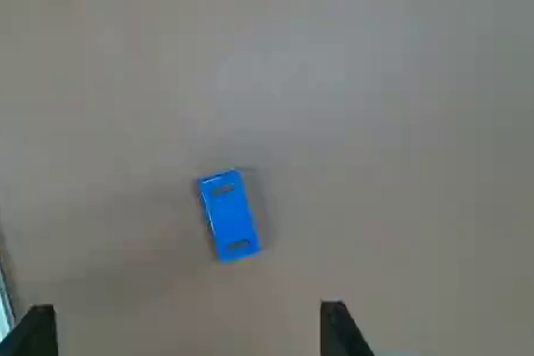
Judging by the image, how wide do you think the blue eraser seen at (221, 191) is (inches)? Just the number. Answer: 2.1
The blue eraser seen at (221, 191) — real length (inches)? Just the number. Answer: 4.2
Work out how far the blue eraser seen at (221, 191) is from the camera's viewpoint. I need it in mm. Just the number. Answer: 555
